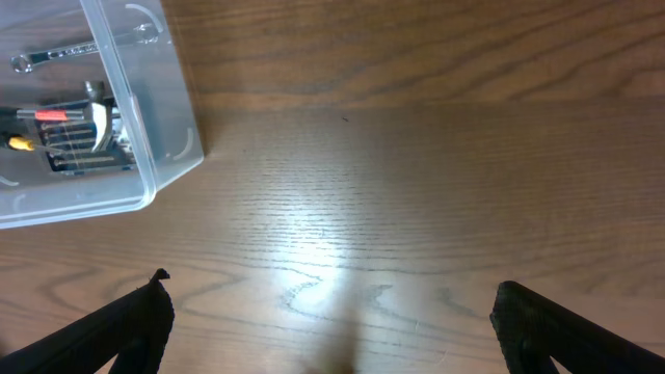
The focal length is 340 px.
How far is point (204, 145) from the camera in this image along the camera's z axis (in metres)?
0.335

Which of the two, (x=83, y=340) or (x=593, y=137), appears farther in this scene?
(x=593, y=137)

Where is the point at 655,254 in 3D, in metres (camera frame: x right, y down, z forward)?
(0.280, 0.059, 0.288)

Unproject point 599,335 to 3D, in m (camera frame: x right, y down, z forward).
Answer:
(0.052, 0.029, 0.064)

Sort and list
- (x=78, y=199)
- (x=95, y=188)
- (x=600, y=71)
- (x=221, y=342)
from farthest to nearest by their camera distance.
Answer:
1. (x=221, y=342)
2. (x=95, y=188)
3. (x=78, y=199)
4. (x=600, y=71)

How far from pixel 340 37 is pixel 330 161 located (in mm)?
107

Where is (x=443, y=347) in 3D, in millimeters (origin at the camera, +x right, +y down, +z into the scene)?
(121, 173, 358)

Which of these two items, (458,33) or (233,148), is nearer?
(458,33)

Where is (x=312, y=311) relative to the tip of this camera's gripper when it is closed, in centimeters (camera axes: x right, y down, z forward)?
(-1.9, 10.5, 28.0)

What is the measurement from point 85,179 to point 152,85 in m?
0.136

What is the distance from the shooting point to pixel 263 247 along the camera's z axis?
0.360 metres

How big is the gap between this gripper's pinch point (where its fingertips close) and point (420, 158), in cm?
22.8

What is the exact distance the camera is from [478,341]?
1.140 ft

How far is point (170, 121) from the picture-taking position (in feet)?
1.089

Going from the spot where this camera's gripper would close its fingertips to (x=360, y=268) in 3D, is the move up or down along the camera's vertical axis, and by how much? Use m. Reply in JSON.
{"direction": "down", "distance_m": 0.050}

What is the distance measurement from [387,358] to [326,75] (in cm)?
30.9

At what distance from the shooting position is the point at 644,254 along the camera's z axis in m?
0.289

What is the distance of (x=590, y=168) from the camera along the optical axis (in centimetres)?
27.6

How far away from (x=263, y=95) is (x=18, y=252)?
403 mm

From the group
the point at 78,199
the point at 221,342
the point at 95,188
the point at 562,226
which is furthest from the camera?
the point at 221,342

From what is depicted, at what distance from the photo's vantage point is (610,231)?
0.289 m

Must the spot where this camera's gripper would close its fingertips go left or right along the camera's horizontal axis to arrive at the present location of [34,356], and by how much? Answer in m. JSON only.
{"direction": "left", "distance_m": 0.051}

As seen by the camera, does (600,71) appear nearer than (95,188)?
Yes

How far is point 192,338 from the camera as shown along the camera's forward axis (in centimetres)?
42.3

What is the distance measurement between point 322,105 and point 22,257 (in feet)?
1.463

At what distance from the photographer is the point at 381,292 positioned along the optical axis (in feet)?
1.150

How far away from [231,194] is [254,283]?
106mm
